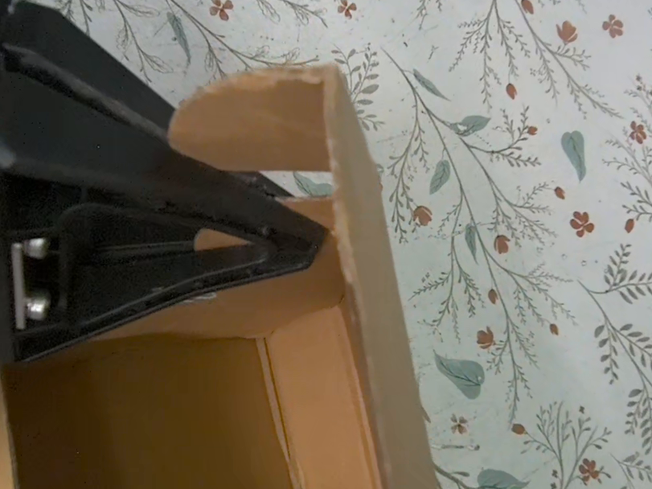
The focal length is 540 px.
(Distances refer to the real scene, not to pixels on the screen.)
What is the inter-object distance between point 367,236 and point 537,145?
29.0 cm

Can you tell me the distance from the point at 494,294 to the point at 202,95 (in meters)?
0.26

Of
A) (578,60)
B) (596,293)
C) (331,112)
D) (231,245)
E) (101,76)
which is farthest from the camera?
(578,60)

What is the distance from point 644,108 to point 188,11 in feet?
1.01

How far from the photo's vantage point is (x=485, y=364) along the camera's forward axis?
31.1 centimetres

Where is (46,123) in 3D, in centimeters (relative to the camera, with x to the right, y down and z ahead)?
(-5.1, -2.0, 10.3)

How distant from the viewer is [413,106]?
0.34 m

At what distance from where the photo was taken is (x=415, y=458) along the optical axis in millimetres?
96

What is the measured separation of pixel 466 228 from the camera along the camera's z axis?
32.7 cm

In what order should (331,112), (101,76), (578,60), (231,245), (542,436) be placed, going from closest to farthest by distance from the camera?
(331,112) < (101,76) < (231,245) < (542,436) < (578,60)

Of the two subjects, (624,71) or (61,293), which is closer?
(61,293)

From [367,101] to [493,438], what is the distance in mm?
200

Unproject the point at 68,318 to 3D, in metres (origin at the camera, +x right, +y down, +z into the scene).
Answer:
(-0.061, 0.017, 0.133)

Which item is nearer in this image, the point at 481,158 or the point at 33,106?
the point at 33,106

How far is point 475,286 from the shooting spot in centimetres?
32.0

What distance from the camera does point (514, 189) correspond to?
0.34m

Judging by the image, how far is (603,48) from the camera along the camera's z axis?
37.6 centimetres

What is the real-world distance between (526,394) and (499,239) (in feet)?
0.29

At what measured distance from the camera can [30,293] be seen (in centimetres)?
12.5

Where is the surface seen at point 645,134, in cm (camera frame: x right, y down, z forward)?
(22.3, -7.1, 36.9)

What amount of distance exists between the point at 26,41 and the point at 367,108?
0.24 metres

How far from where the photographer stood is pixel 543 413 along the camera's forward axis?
0.31m

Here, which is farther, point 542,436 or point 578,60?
point 578,60
